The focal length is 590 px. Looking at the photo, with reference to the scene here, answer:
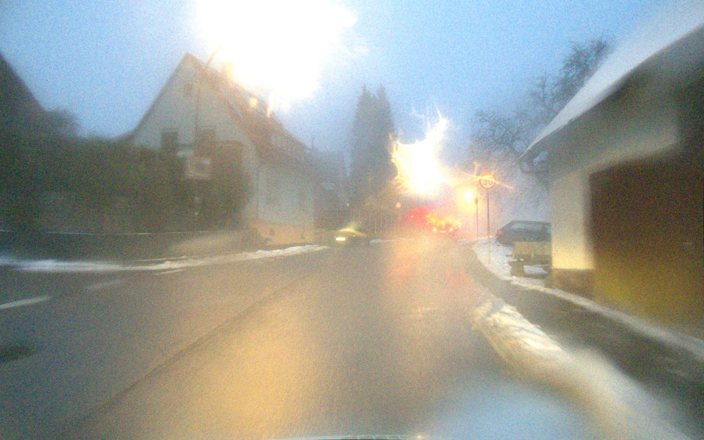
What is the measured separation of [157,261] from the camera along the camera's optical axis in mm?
19023

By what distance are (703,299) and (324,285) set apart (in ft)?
26.7

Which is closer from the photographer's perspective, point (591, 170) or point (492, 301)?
point (492, 301)

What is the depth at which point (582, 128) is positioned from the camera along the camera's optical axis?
1088 cm

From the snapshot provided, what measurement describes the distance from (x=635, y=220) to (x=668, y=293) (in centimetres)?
132

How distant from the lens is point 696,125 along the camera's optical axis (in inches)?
295

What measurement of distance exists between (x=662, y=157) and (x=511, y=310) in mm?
3036

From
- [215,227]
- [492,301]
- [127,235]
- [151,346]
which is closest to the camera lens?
[151,346]

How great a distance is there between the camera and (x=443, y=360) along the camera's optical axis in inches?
263

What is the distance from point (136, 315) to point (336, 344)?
3.80 metres

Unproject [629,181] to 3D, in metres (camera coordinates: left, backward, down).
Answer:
(-4.28, -9.31, -0.53)

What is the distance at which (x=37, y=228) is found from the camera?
58.1ft

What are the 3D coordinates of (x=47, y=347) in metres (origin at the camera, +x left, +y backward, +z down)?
(3.69, -7.05, 1.49)

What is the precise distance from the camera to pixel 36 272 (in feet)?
49.8

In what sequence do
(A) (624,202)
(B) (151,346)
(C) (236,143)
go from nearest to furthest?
(B) (151,346) < (A) (624,202) < (C) (236,143)

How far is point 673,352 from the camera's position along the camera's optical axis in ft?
22.1

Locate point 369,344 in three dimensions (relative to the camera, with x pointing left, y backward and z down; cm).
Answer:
(-15, -748, 155)

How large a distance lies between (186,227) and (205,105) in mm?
10819

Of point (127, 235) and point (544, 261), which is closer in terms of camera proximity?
point (544, 261)

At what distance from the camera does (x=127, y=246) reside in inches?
718

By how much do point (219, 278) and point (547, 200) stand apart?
827cm

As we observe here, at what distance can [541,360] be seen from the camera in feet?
20.7

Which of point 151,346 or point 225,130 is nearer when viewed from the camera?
point 151,346
